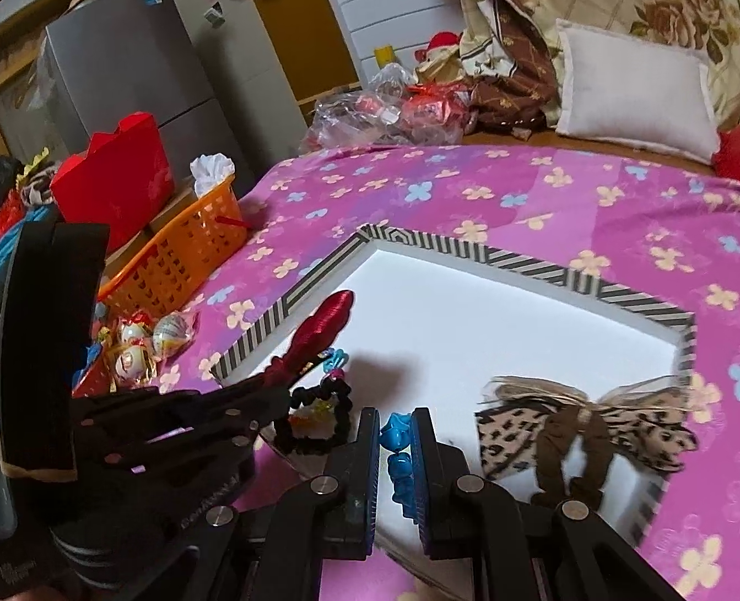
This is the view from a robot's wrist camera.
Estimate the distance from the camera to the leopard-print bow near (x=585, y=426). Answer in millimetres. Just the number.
147
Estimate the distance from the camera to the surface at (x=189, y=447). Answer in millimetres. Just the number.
105
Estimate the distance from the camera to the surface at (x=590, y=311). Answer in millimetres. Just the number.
228
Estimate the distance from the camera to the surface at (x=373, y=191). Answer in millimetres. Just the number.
533
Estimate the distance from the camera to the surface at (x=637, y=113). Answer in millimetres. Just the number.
470
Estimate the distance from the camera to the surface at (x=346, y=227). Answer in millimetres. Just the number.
468
